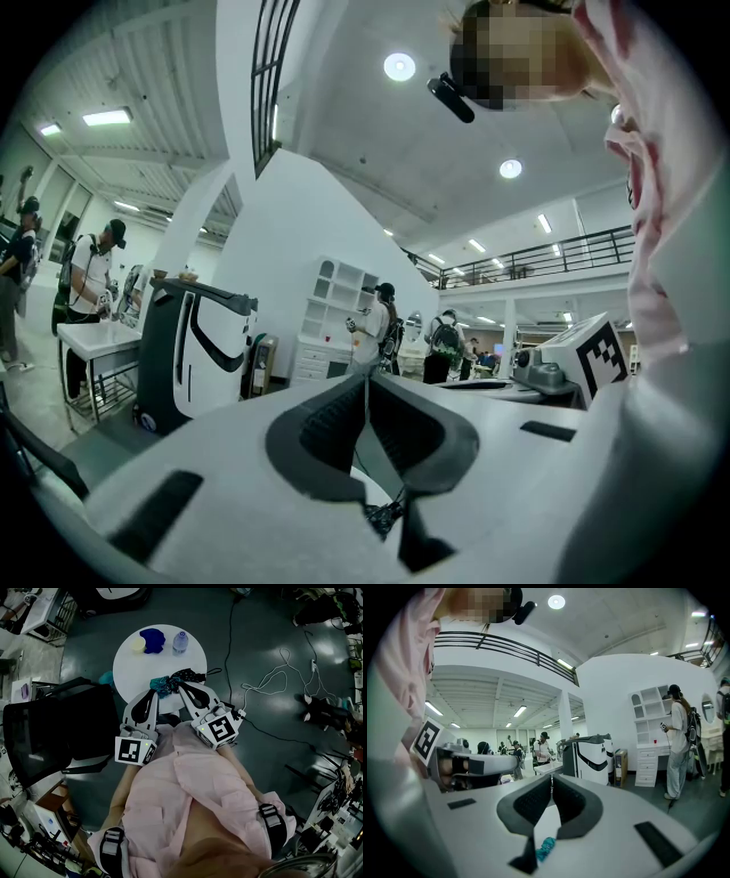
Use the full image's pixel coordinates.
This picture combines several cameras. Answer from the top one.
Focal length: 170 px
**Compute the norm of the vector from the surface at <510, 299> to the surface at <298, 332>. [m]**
The distance is about 4.682 meters.

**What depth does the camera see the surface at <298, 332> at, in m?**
Estimated at 2.055 meters.

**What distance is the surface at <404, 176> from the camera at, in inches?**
I'd say 201.8 inches.

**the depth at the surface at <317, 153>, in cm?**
I'd say 484.9 centimeters.

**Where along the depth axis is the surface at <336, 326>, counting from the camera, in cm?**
That's 240.4 centimeters.

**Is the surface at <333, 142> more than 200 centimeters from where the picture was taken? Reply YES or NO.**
YES.

